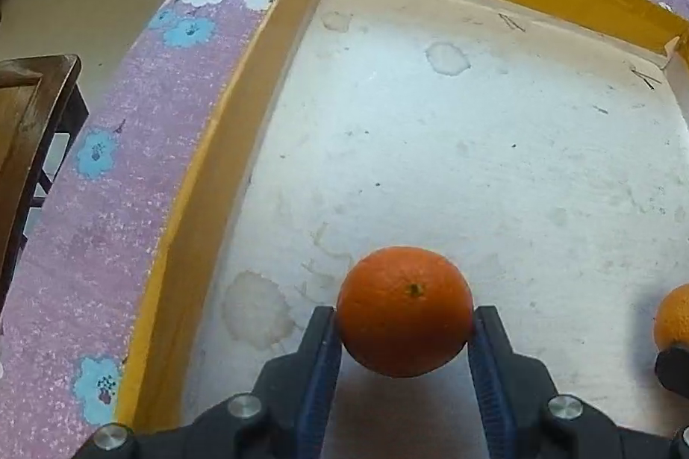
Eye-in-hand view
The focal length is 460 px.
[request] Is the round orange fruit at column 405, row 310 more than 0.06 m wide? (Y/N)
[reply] N.
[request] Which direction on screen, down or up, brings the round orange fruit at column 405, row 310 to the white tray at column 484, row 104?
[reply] Up.
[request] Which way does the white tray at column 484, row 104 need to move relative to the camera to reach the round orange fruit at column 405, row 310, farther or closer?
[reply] Closer.
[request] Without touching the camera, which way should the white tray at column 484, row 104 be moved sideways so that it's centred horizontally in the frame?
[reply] Left.
